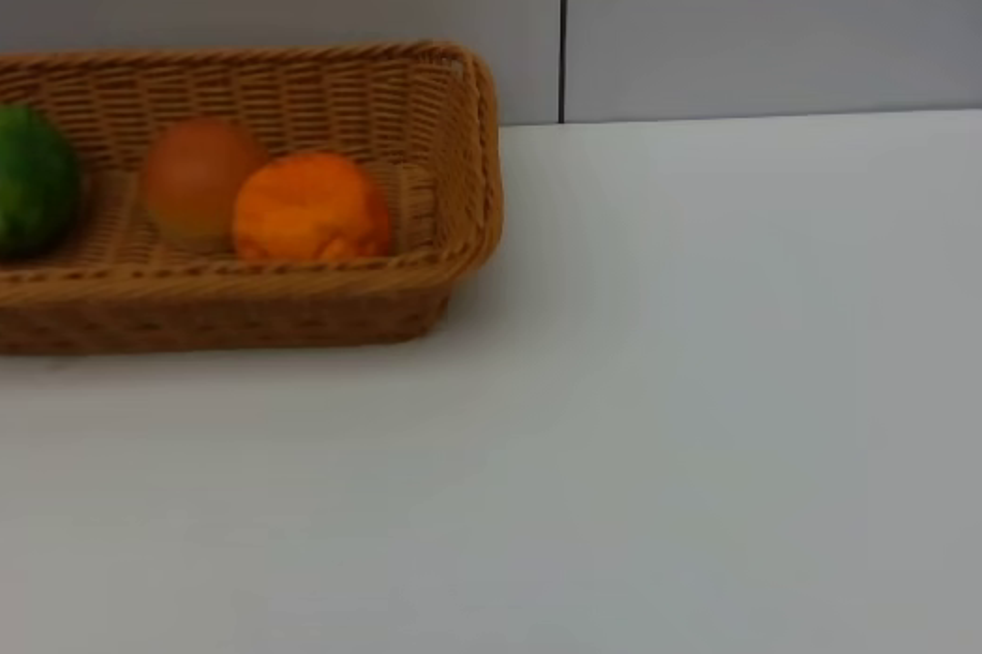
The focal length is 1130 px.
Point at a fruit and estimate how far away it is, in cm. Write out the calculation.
Pixel: (6, 180)
Endpoints: (6, 105), (6, 257)
Span in pixels = 257 − 105 = 152 px
Real span ≈ 7.4 cm
Depth = focal length × real span ÷ span in pixels = 1130 × 7.4 ÷ 152 = 55.0 cm
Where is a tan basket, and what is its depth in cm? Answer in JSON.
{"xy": [405, 109], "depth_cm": 62.0}
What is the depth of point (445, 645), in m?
0.43
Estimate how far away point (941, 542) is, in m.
0.46
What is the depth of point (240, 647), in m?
0.43
